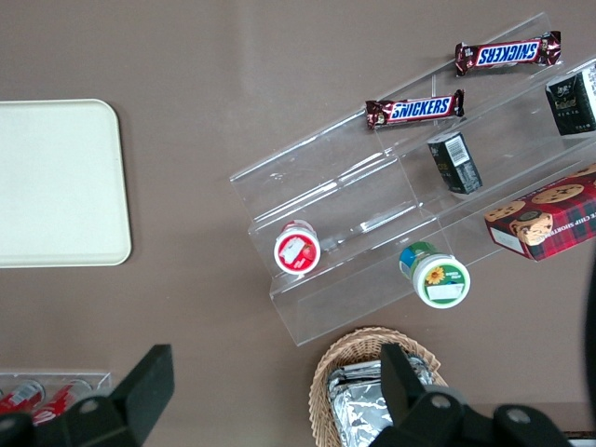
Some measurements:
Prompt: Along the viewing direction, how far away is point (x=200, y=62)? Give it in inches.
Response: About 21.0 inches

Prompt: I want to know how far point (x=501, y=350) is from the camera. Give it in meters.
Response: About 0.604 meters

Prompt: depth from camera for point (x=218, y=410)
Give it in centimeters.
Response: About 63.1 centimeters

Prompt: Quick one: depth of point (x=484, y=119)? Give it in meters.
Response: About 0.534 meters

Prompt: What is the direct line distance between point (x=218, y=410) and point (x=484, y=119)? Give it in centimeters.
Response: About 62.6 centimeters

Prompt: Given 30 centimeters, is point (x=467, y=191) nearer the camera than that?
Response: No

